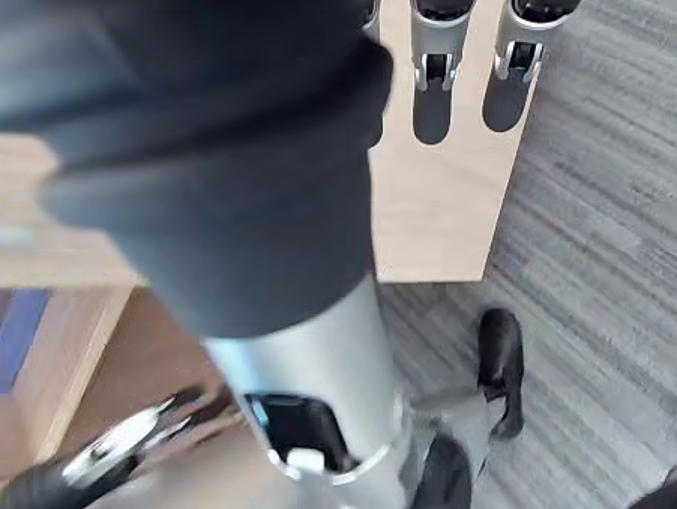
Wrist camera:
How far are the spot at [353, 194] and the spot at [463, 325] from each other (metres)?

0.705

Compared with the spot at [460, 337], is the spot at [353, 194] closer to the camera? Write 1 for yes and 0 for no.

1

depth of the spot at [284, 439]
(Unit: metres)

0.160

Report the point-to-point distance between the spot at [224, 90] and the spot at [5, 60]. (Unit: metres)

0.028

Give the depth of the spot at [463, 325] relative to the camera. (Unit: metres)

0.756

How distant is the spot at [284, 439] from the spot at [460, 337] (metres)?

0.645

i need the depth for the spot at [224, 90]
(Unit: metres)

0.066

